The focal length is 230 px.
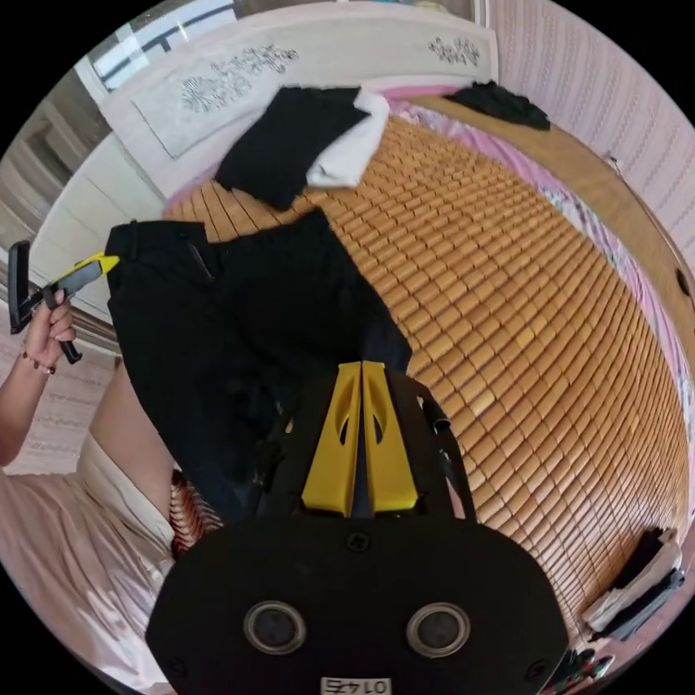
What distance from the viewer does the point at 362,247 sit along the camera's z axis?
1.294 feet

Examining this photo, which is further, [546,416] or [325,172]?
[325,172]

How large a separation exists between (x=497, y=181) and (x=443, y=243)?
0.323 metres

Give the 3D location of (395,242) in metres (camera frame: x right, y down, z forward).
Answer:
(0.086, -0.191, 0.387)

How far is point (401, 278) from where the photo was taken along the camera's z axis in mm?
363

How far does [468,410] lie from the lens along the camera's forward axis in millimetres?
286

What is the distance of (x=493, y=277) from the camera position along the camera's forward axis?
0.341m

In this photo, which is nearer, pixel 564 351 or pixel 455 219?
pixel 564 351

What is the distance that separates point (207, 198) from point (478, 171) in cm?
79.6

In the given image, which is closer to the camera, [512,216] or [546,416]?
[546,416]

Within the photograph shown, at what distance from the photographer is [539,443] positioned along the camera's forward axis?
0.821 feet

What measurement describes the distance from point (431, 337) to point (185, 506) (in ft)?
1.837

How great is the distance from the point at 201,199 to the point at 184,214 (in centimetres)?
7.4

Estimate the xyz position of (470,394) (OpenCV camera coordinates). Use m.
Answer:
(0.177, 0.066, 0.293)

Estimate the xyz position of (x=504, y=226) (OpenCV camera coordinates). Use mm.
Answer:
(321, -259, 370)

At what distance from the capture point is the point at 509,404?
0.915 ft

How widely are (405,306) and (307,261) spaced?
0.628 feet

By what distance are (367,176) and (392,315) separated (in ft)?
1.249

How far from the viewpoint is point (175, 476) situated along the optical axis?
1.156 ft

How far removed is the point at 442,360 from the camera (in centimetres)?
31.4

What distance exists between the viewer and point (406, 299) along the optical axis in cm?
35.1
